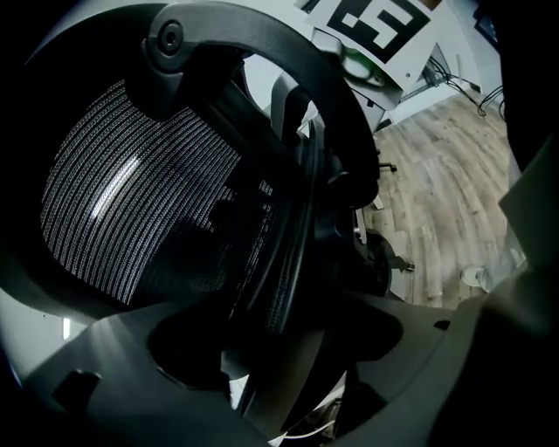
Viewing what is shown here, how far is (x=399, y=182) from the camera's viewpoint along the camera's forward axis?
95.1cm

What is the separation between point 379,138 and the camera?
1328 millimetres

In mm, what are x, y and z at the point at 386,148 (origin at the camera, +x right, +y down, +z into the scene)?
(1272, -899, 1191)

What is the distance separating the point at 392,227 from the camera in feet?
2.908

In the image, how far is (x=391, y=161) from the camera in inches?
42.79

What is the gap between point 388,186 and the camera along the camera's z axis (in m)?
1.047

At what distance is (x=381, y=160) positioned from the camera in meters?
1.210

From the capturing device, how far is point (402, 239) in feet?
2.584

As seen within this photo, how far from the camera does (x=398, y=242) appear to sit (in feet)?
2.638

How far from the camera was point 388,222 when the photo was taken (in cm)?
93.2
